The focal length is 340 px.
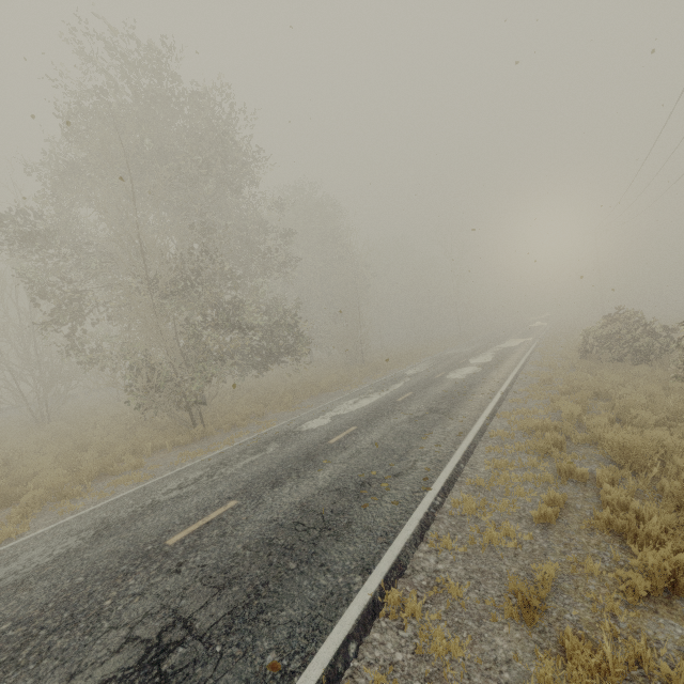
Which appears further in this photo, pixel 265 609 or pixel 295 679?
pixel 265 609

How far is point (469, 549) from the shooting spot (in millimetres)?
5250

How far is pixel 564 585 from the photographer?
4379 millimetres

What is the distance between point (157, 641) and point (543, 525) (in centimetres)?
572

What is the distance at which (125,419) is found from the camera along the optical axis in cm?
1756

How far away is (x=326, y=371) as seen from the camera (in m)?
28.2

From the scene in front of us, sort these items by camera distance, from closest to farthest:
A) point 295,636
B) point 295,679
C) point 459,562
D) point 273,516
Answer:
point 295,679, point 295,636, point 459,562, point 273,516

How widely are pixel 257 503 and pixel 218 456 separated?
159 inches

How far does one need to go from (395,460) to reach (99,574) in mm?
6002

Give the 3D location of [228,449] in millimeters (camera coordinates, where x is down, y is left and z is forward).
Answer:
(3504, 3713, 11156)

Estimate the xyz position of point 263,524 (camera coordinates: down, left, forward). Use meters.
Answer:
(3.32, 1.43, 6.22)

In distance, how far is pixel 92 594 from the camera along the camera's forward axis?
493 cm

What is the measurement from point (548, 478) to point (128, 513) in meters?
8.88

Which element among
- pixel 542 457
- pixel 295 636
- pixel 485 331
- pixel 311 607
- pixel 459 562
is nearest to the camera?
pixel 295 636

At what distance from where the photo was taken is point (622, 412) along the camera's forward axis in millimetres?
9625

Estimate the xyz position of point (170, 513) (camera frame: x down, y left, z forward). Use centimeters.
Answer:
(356, 356, 709)

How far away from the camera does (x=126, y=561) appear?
5.61 metres

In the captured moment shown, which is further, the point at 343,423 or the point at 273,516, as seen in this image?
the point at 343,423

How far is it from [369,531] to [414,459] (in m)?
2.96

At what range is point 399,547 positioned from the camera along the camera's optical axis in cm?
528

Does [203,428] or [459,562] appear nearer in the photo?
[459,562]

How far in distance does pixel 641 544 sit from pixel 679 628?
1300 mm

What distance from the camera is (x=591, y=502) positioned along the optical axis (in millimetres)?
6035
